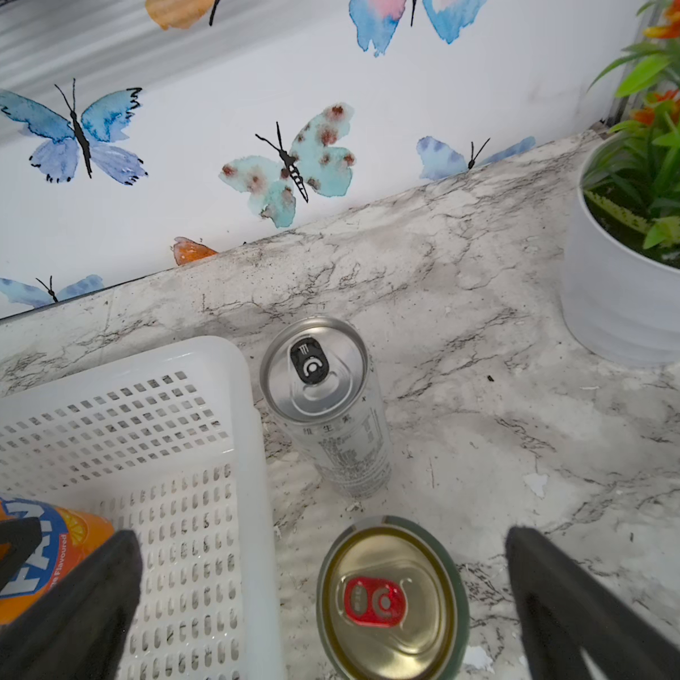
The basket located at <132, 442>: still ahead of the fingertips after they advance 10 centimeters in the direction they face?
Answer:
Yes.
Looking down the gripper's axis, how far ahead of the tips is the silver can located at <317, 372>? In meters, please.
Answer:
Roughly 0.091 meters ahead of the tips.
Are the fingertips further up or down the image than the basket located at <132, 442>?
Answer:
The fingertips are further down in the image.
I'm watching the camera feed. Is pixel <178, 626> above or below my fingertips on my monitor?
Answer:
In the image, pixel <178, 626> is below the fingertips.
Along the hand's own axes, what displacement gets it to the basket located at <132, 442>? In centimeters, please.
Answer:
It's 14.8 centimeters left, 11.8 centimeters down and 17.3 centimeters forward.
